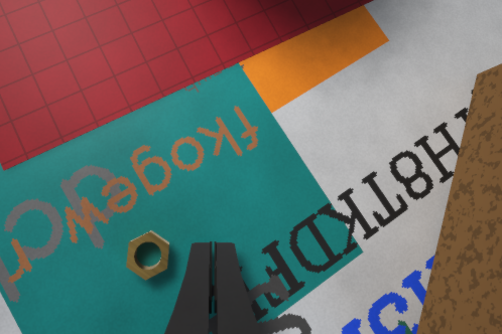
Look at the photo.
I need the distance between the fingertips and the nut at (144,269). (in centimetres) Number only.
2
I need the distance between the fingertips and the surface at (360,179). (in centimetres) Number only.
6
